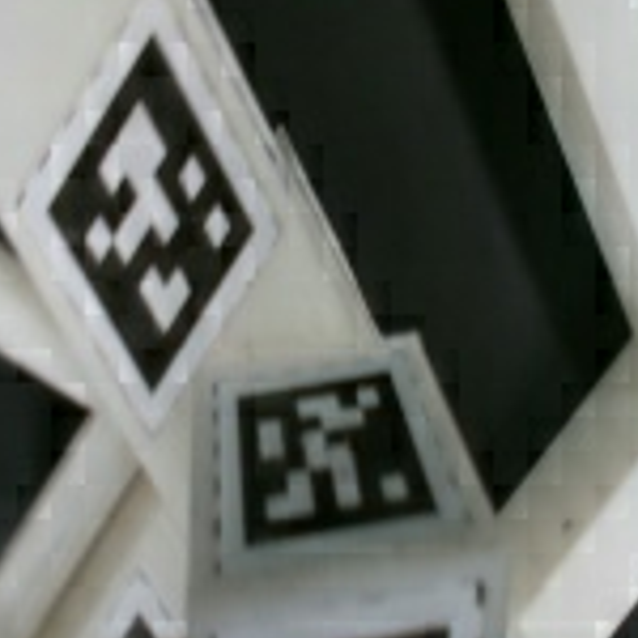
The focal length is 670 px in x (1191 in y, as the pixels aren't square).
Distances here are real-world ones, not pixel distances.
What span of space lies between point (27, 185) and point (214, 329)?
0.034m

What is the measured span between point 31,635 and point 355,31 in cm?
11.9

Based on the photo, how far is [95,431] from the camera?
13.6 centimetres

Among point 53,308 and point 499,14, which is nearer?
point 53,308

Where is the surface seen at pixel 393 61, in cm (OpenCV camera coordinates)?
(2.1, -4.1, 19.0)

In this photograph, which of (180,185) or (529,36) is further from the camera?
(529,36)

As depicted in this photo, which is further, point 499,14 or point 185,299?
point 499,14

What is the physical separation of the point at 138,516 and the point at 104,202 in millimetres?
37

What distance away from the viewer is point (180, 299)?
116 mm

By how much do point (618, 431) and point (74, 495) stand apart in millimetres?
148

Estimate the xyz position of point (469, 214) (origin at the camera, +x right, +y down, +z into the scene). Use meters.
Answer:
(0.044, -0.017, 0.199)

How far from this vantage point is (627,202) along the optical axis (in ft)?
0.567

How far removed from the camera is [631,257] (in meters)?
0.185

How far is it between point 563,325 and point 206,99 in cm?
13.5

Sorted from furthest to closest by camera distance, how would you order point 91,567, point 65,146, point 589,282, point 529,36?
point 589,282 > point 529,36 > point 91,567 > point 65,146

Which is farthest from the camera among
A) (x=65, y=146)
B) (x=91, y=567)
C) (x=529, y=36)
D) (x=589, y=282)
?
(x=589, y=282)

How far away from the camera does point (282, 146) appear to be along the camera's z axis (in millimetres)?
189

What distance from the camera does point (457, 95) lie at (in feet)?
0.634

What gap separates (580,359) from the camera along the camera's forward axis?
8.24 inches

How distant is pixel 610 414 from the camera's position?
0.201 metres

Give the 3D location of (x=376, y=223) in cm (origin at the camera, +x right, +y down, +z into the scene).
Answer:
(1.7, -1.6, 19.6)

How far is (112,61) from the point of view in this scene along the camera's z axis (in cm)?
11.0

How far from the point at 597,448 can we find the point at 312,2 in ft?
0.358
